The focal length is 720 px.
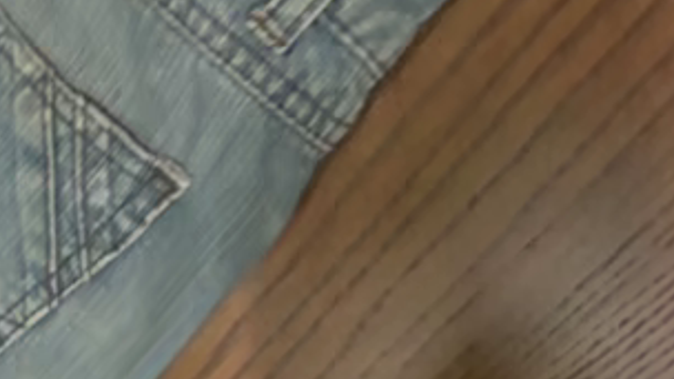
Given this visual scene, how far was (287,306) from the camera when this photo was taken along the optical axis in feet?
0.75

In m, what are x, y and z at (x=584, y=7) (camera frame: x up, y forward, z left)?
(0.049, 0.214, -0.065)

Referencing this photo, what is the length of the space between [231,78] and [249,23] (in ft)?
0.06

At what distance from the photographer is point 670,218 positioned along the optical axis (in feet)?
0.74

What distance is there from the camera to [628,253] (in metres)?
0.23

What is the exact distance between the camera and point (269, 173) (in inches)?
8.69

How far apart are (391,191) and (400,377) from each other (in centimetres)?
6.1

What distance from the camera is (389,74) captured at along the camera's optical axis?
21.6cm

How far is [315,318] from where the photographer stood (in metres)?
0.23

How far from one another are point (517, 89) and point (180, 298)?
11.8 cm

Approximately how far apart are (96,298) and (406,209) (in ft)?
0.34

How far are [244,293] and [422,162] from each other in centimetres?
6.7

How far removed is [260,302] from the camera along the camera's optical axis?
9.02 inches

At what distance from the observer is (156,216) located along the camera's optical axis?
22.2 cm

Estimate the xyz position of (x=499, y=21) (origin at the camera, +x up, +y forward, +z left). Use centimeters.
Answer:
(4.6, 21.4, -4.3)

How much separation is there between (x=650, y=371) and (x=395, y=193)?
0.308 feet

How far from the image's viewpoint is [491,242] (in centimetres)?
22.7

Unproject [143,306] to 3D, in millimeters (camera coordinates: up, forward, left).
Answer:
(-39, 228, 64)
